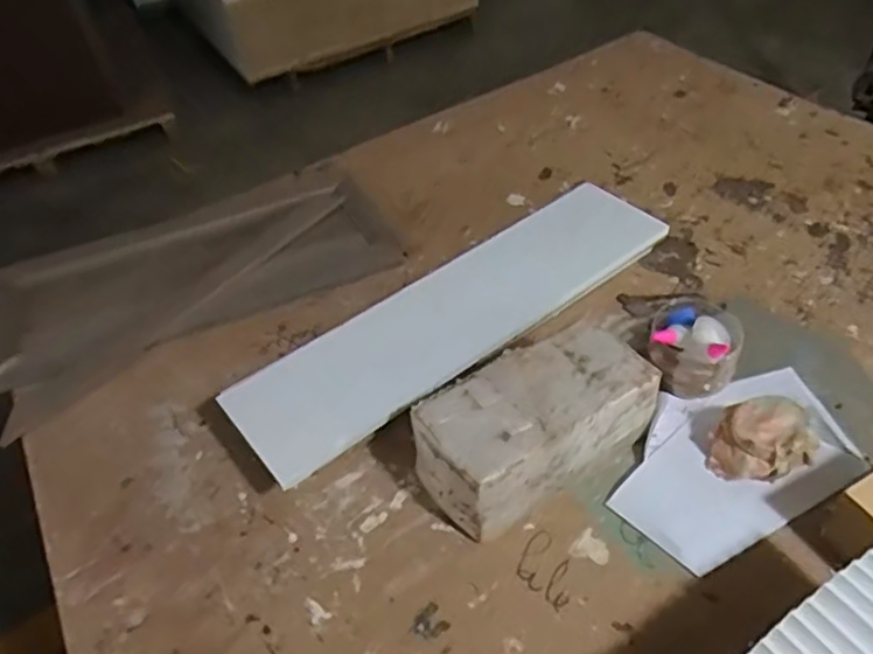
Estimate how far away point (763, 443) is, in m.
0.64
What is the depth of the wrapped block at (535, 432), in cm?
67.5
